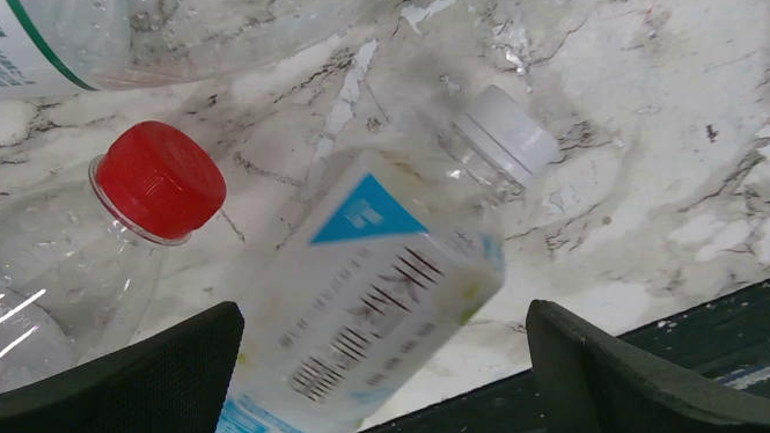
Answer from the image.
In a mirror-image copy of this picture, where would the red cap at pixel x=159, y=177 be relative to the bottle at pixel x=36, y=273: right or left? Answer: Left.
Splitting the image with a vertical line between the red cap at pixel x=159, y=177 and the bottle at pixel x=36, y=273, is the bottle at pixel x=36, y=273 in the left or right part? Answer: Left.
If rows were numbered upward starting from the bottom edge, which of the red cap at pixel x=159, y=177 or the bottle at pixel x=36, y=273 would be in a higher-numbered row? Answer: The red cap.
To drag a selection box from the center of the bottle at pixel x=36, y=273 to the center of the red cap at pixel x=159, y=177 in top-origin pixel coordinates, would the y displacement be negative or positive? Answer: Negative.
